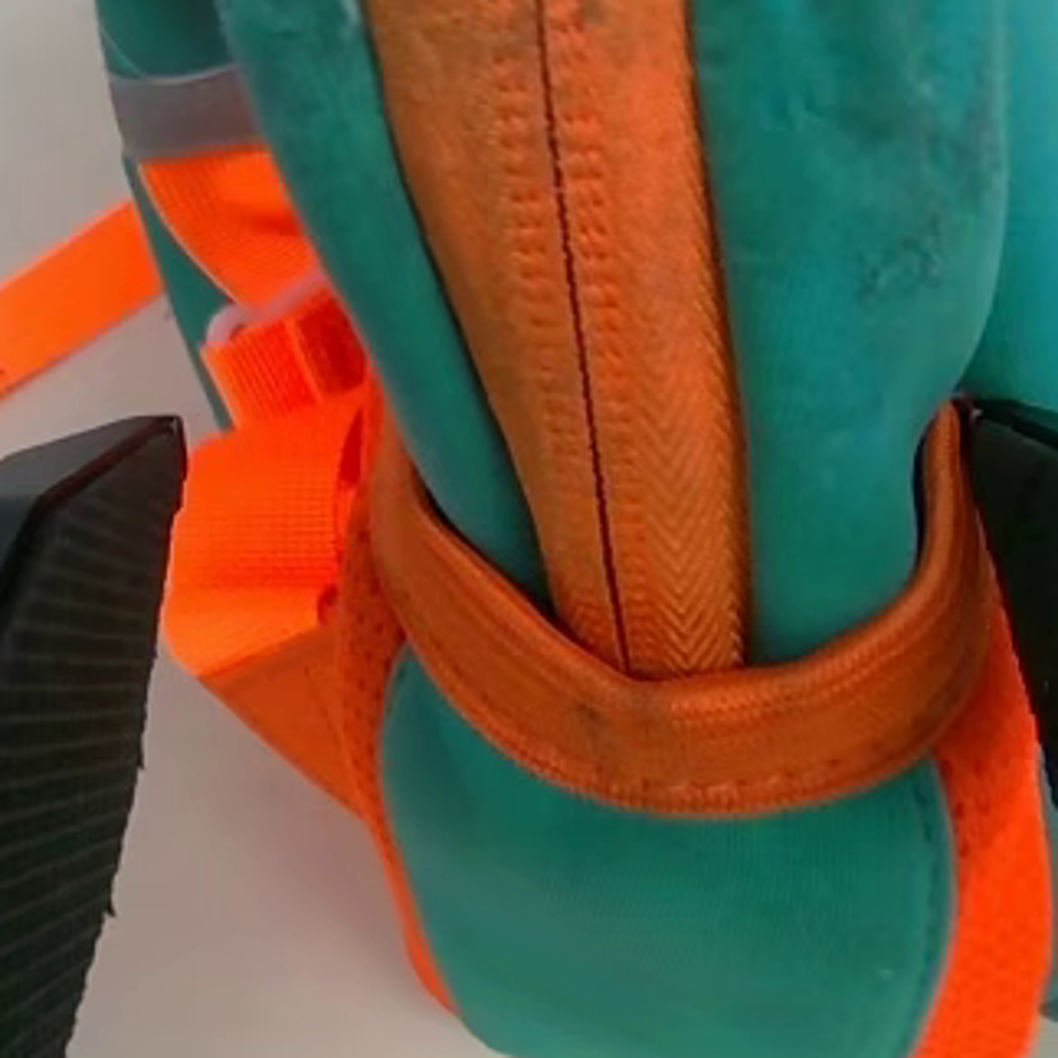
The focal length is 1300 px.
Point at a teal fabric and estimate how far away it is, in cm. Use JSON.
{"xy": [745, 964], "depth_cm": 10.2}
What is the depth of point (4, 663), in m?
0.067
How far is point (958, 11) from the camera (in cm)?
6.9
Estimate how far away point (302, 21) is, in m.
0.070
